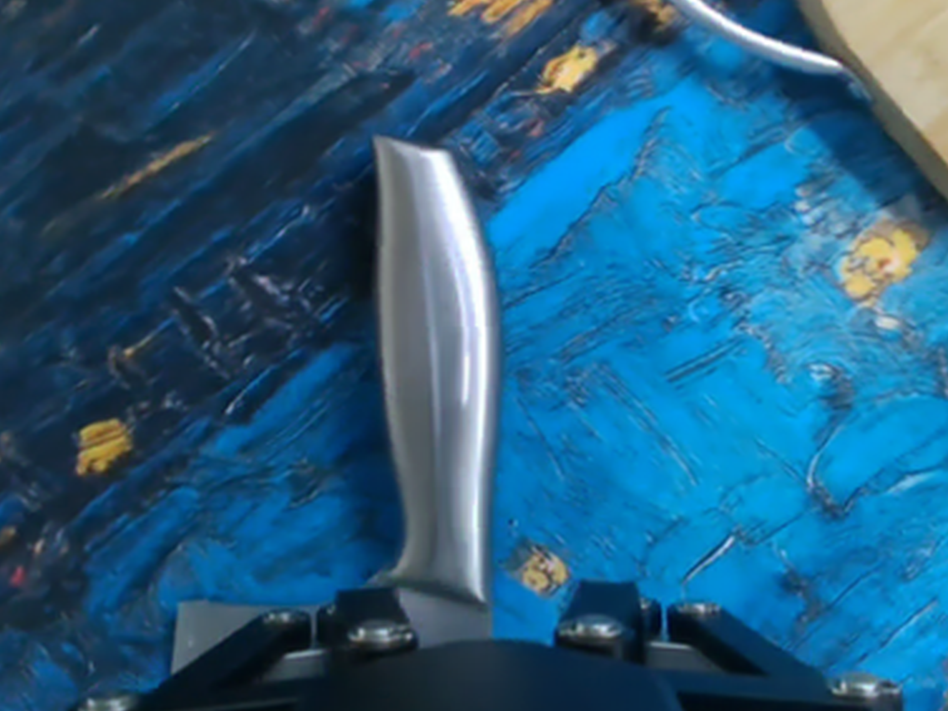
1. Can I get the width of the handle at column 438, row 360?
Approximately 30 millimeters
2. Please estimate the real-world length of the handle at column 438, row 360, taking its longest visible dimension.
Approximately 111 millimeters
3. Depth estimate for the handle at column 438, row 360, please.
Approximately 284 millimeters
